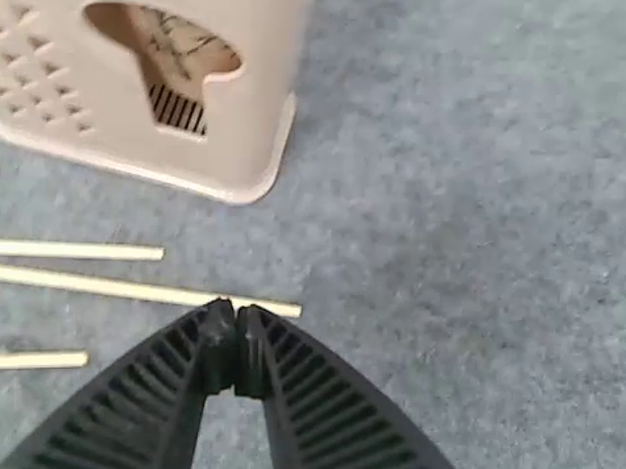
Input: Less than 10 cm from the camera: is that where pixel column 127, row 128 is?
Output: no
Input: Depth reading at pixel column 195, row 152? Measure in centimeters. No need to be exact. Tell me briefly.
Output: Maybe 25 cm.
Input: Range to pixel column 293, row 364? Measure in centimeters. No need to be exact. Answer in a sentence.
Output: That's 11 cm.
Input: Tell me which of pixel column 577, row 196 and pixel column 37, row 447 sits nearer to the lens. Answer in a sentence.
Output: I'd say pixel column 37, row 447.
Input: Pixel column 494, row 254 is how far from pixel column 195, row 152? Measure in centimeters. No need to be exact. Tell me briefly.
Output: Approximately 15 cm.
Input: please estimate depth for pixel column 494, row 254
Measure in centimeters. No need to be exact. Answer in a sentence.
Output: It's about 29 cm away.
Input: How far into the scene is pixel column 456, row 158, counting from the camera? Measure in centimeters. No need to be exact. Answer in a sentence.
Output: I'd estimate 31 cm.
